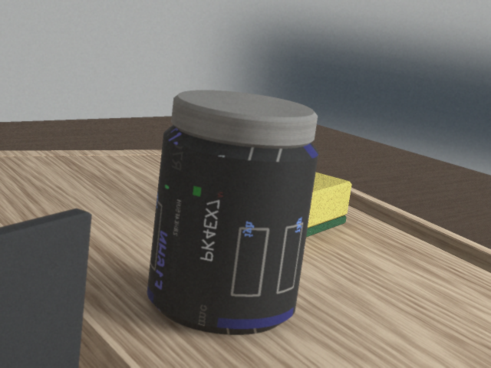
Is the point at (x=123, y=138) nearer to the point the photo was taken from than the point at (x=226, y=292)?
no

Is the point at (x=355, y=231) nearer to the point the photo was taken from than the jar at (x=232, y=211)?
no

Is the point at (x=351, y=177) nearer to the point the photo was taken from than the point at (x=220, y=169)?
no

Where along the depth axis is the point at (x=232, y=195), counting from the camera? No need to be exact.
about 0.41 m

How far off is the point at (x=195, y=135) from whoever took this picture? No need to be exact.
about 0.42 m

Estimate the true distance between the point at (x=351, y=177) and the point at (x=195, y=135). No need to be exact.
about 4.73 m

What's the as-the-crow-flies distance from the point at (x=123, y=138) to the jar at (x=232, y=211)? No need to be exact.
about 5.01 m

